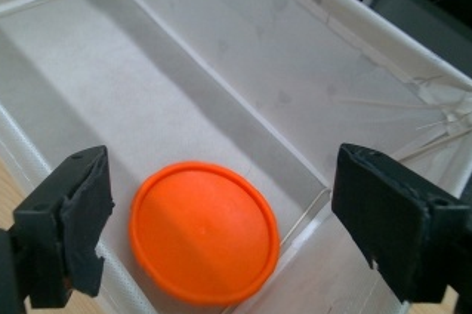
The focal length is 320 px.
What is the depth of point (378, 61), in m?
0.280
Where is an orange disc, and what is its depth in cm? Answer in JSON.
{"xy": [203, 230], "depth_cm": 29.7}
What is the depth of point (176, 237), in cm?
28.9
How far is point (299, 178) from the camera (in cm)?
38.7
